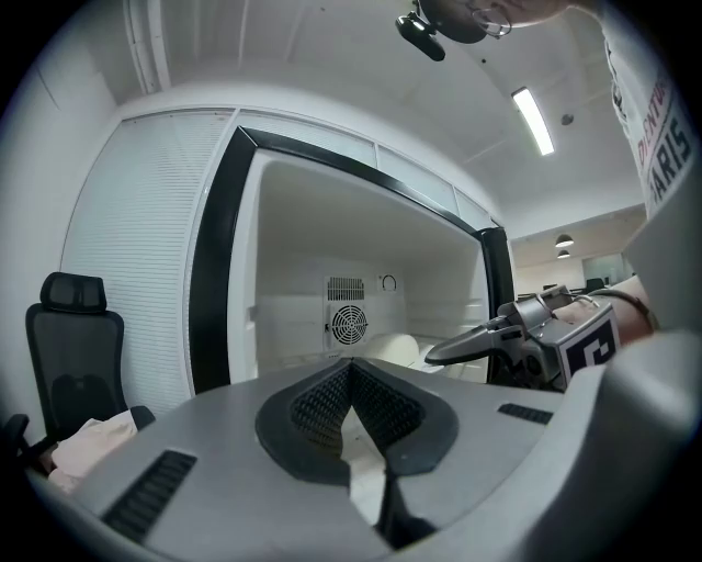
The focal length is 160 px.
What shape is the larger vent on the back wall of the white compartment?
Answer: It is round, with a pattern of slots.
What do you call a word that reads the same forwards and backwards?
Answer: It is called a palindrome.
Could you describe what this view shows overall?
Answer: A wide fisheye view looks past a grey gripper with dark, textured jaws toward an open white compartment with a black frame. A person leans in from the right beside a second device with a black-and-white marker, and a black office chair stands on the left. The room is pale, with blinds behind glass and a bright ceiling light.
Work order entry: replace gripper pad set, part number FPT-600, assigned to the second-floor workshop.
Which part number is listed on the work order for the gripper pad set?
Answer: FPT-600
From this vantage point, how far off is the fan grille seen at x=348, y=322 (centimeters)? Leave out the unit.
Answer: 32.5
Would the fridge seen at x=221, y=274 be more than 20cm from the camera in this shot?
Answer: Nope
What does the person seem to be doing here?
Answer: They seem to be using hand-held grippers to reach into an open fridge-like compartment.
